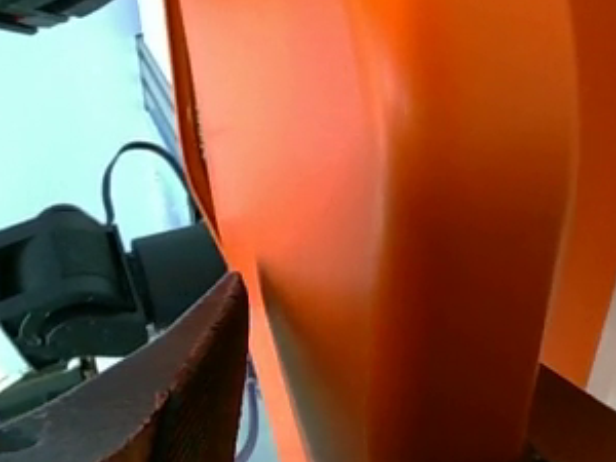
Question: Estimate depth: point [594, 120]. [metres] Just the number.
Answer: 0.145

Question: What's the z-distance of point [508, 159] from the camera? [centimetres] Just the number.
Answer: 6.1

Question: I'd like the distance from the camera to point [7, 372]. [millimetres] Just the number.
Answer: 480

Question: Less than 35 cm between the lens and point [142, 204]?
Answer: No

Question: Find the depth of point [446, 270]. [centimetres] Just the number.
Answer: 6.5

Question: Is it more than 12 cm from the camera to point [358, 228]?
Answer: No

